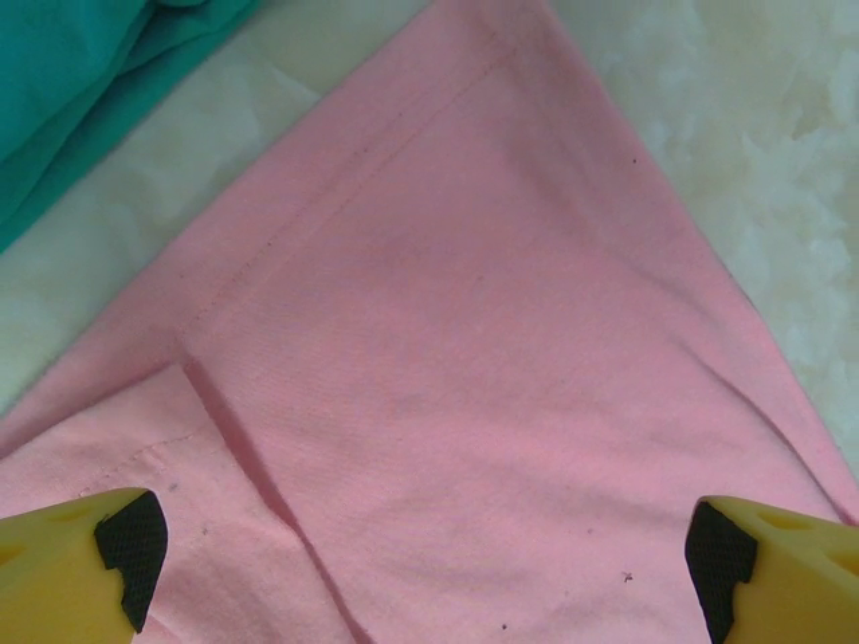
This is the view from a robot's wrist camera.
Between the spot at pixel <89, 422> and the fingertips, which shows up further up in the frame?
The spot at pixel <89, 422>.
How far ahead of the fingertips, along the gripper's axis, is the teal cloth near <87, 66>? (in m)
0.037
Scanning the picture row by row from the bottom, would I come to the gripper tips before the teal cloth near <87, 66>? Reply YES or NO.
YES.
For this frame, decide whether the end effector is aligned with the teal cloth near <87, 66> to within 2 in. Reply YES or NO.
NO.
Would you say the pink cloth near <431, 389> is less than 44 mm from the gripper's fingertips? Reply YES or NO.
NO.
